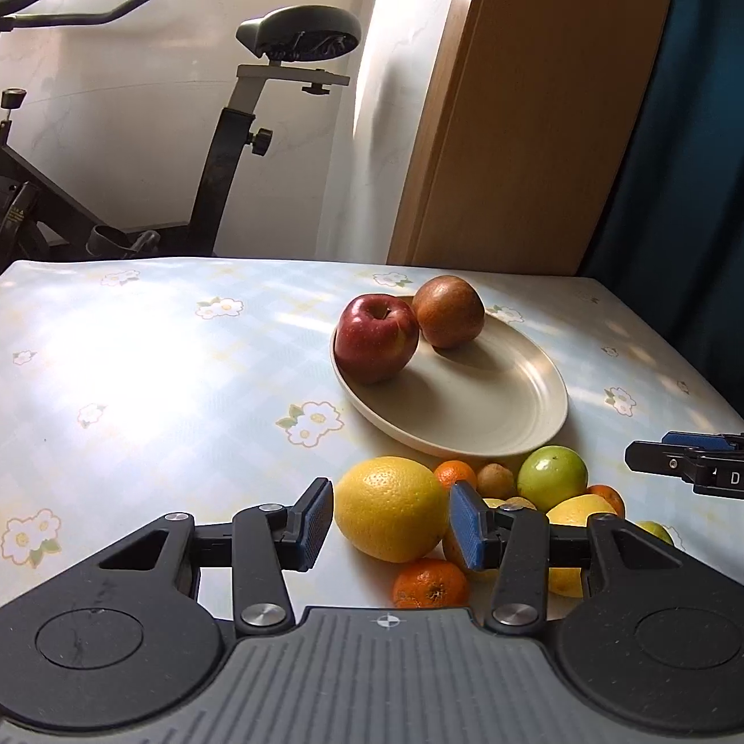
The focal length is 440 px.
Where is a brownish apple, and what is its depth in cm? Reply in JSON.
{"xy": [449, 312], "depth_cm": 36.2}
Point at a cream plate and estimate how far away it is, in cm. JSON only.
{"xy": [483, 401], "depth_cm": 36.7}
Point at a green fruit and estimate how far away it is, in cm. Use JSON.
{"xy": [552, 477], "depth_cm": 26.5}
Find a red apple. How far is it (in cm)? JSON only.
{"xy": [378, 338], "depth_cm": 30.9}
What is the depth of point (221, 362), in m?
0.348
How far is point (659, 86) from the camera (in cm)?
44.1
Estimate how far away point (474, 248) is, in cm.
57.9
